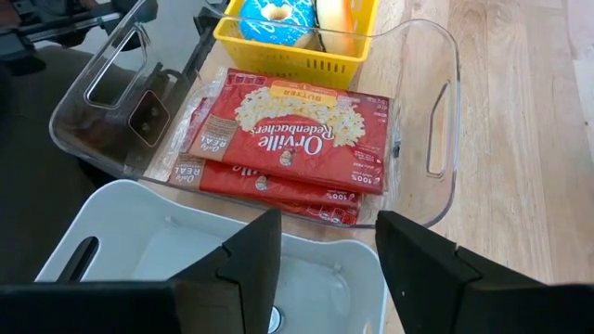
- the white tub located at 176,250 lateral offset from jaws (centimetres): 11.4 to the left
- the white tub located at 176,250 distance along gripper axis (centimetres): 11.6
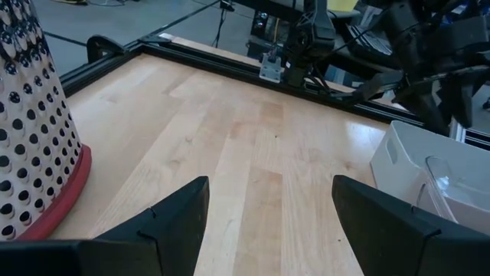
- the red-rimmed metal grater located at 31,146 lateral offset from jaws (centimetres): 17.0 to the left
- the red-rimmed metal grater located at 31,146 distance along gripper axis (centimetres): 7.3
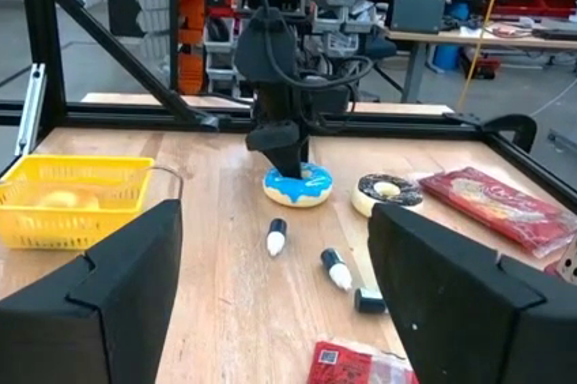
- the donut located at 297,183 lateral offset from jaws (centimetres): 6.9 to the right
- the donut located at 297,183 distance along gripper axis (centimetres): 38.1
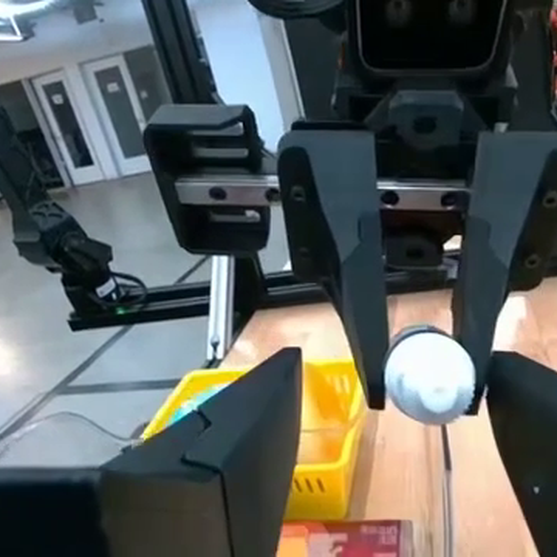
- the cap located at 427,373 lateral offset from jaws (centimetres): 0.5 to the right
